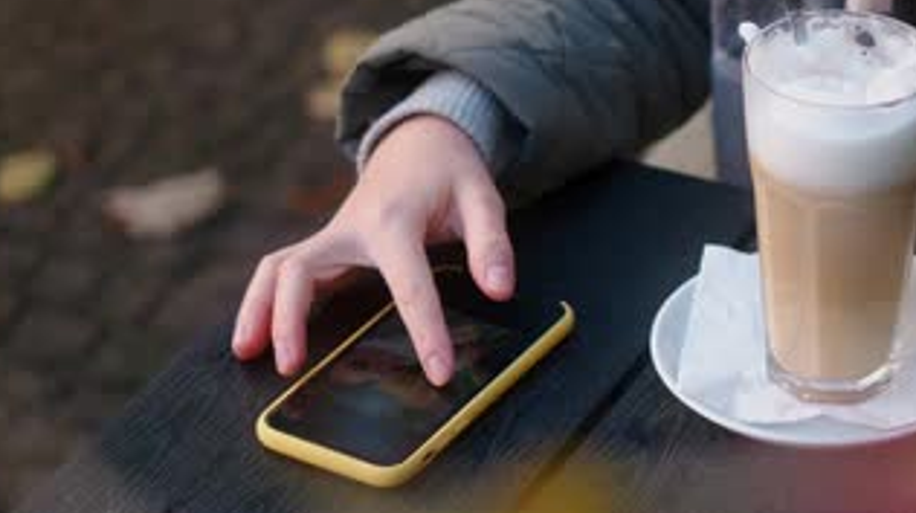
width across the yellow phone case ... 6.4 cm
the smartphone width estimate ... 6.3 cm
est. length of the smartphone ... 13.5 cm
the white napkin near 743,349 ↔ the white saucer near 827,430 distance ... 6.6 cm
the yellow phone case overall length ... 13.5 cm
